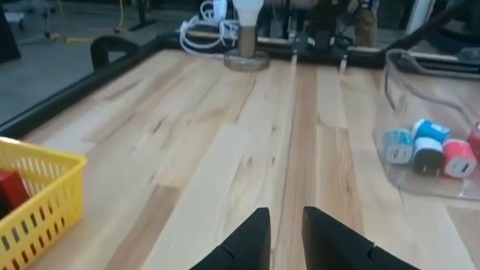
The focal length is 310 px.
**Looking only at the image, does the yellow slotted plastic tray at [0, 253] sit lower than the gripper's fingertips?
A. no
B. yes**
B

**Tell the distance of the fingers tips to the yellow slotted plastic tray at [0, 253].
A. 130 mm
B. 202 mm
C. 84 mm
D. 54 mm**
B

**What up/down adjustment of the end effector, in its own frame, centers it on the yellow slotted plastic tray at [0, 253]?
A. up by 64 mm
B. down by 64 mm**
B

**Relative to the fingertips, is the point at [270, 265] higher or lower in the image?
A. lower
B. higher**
A

